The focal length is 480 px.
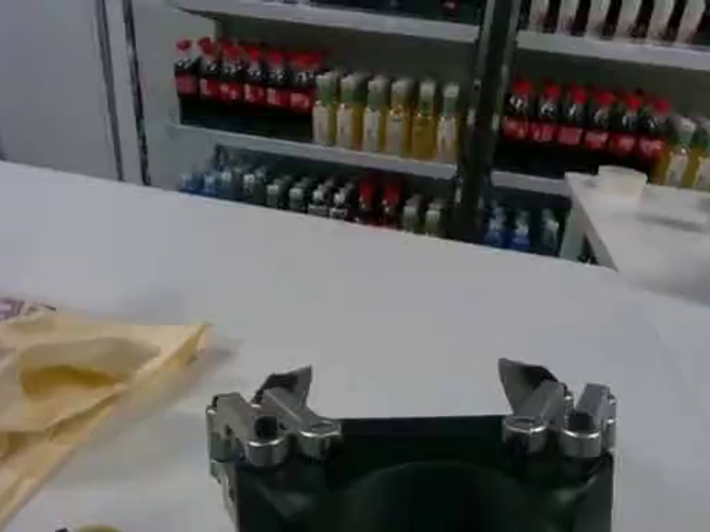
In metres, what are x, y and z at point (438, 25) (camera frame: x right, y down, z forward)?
(0.216, -0.615, 1.218)

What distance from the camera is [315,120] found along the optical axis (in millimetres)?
1386

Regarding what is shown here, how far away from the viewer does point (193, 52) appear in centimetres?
145.5

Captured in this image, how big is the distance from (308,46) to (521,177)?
843mm

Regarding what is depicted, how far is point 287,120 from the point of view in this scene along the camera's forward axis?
1.448 meters

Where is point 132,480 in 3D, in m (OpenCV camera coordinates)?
(-0.126, 0.122, 0.279)

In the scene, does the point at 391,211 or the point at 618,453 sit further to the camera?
the point at 391,211

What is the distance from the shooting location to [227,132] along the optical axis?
1.434m

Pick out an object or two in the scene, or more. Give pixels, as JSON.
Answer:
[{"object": "shirt", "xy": [31, 376]}]

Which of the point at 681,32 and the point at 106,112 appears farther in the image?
the point at 106,112

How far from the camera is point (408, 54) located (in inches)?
61.60

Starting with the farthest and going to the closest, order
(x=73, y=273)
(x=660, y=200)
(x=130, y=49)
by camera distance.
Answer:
(x=130, y=49) > (x=660, y=200) > (x=73, y=273)

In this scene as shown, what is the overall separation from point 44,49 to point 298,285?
91.40 inches

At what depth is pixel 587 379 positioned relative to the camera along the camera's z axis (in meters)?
0.387

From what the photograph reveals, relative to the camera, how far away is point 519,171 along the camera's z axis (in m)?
1.289

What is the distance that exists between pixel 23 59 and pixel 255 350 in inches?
97.85

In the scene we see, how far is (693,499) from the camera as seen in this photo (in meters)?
0.280

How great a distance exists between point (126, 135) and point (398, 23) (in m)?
1.509
